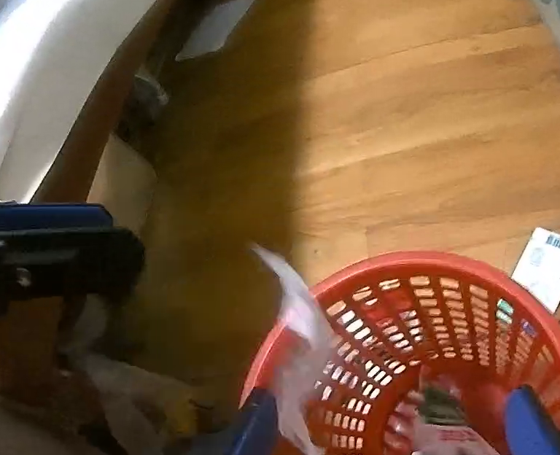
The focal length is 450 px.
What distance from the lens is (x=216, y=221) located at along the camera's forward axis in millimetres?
833

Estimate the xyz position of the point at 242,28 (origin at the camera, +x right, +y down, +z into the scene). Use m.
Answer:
(-0.131, -0.561, 1.182)

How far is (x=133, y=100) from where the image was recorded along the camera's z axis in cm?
107.6

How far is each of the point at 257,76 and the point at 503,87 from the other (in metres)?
0.56

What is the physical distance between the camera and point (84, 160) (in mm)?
521

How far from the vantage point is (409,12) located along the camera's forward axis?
898 millimetres

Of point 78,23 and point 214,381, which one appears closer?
point 78,23

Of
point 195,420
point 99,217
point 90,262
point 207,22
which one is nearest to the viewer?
point 90,262

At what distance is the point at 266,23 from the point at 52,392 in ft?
3.40

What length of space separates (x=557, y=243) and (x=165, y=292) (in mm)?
661

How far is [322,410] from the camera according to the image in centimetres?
42.5

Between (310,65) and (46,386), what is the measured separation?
0.80m

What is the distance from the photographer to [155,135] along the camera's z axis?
1095 mm

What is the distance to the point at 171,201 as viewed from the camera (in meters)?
0.93

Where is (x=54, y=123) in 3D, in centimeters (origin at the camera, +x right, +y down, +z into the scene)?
(-26.4, -12.2, 45.9)

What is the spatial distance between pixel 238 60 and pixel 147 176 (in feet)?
1.24

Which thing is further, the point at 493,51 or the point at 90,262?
the point at 493,51

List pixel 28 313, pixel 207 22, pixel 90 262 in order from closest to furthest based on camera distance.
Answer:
pixel 90 262
pixel 28 313
pixel 207 22

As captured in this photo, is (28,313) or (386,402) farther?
(386,402)

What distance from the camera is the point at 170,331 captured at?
764mm

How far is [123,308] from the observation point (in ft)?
2.80

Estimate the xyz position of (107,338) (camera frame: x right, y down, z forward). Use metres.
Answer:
(-0.355, 0.206, 0.834)

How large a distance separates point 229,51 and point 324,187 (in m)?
0.60
